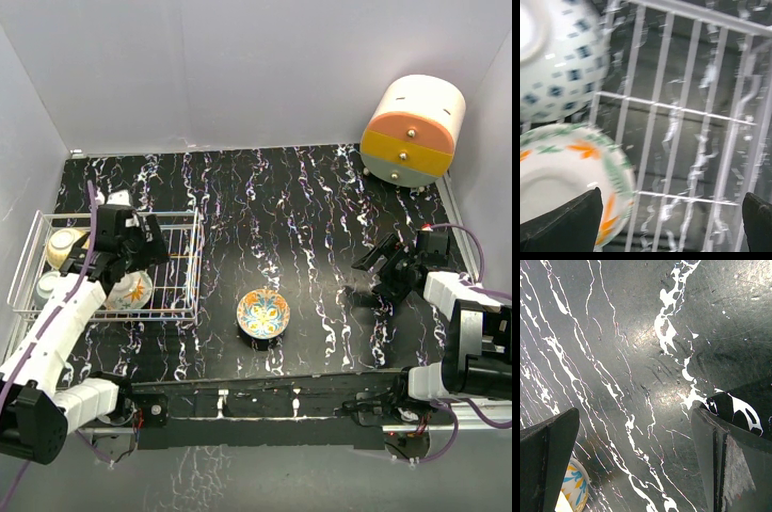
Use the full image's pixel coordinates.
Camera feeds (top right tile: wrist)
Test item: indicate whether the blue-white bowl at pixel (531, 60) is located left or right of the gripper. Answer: left
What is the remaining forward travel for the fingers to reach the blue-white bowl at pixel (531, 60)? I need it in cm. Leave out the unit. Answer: 7.6
